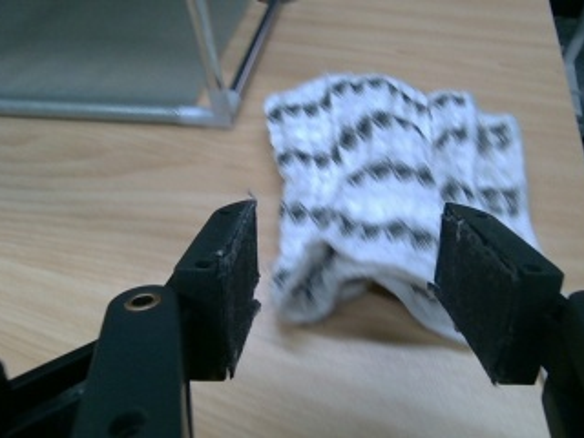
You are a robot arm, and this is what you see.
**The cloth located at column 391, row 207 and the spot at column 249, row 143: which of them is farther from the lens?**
The spot at column 249, row 143.

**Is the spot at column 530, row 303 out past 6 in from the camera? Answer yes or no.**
No.

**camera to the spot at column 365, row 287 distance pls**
17.1 cm.

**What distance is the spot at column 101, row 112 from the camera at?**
26.3 cm.

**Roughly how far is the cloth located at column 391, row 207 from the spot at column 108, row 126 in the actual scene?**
19.5 cm.

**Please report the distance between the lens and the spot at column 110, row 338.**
6.2 cm.

